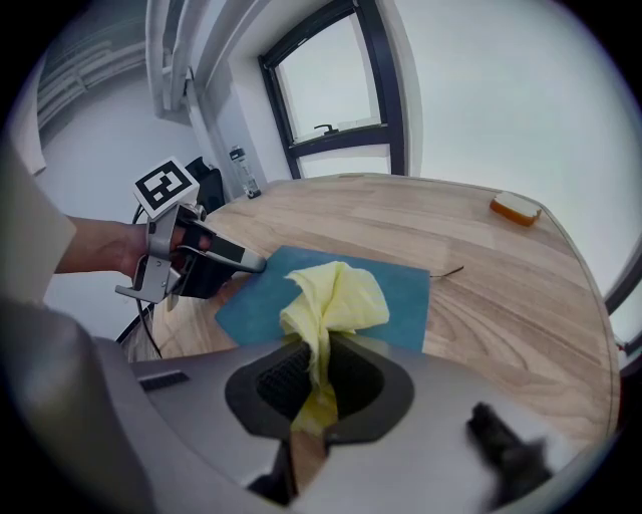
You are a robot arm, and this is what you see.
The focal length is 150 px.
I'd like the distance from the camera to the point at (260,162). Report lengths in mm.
Estimated at 1018 mm.
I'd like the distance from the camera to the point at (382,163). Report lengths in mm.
Estimated at 776 mm.
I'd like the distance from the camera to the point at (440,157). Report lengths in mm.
Estimated at 562 mm.
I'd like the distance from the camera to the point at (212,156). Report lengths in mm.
Estimated at 1186 mm.
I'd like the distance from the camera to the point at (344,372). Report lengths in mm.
Estimated at 79 mm.
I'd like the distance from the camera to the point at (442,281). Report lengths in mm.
Estimated at 135 mm.
